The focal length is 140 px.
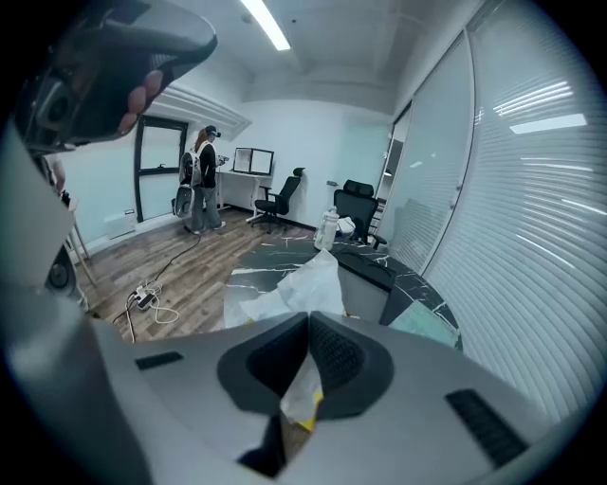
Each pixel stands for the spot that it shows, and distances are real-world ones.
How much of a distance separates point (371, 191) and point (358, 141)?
1.28m

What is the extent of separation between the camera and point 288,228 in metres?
2.81

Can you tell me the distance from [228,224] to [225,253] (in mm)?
1025

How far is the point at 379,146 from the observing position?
6.643ft

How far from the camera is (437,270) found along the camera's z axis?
1.763ft

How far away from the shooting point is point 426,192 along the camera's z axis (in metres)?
0.76

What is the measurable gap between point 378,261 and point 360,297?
1.270ft

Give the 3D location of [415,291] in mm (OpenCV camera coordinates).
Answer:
(419, 197, 458)

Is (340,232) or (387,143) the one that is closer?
(340,232)

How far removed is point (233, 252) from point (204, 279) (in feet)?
1.91

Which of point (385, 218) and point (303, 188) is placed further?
point (303, 188)

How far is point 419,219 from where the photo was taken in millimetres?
793

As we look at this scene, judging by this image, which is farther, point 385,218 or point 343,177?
point 343,177

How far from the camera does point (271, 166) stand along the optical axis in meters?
2.48

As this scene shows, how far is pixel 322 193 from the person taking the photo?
8.391 feet

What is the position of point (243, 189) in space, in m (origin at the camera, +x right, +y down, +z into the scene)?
(-1.426, -1.125, 2.934)

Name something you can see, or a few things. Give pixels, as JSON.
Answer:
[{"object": "wrapping", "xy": [295, 284]}]

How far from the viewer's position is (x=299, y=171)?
8.005 feet
